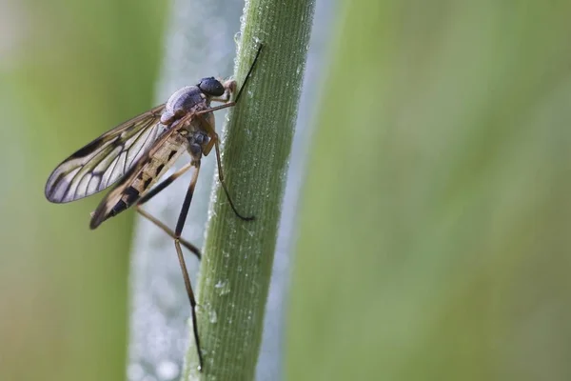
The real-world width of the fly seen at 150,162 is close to 1 centimeter.
